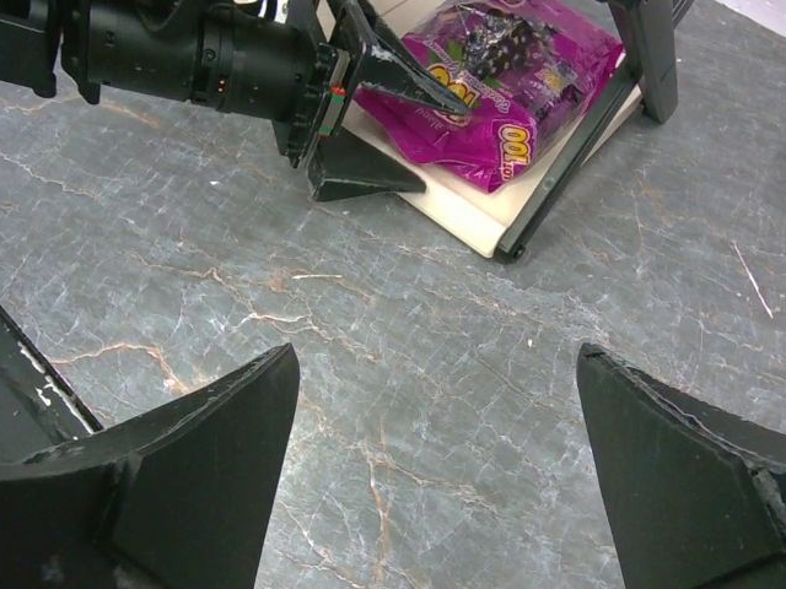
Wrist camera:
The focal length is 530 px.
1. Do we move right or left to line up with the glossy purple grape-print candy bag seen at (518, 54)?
right
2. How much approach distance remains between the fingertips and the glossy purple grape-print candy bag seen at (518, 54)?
0.292 m
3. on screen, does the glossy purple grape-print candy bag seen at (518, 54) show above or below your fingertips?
above
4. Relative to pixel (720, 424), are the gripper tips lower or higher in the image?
higher
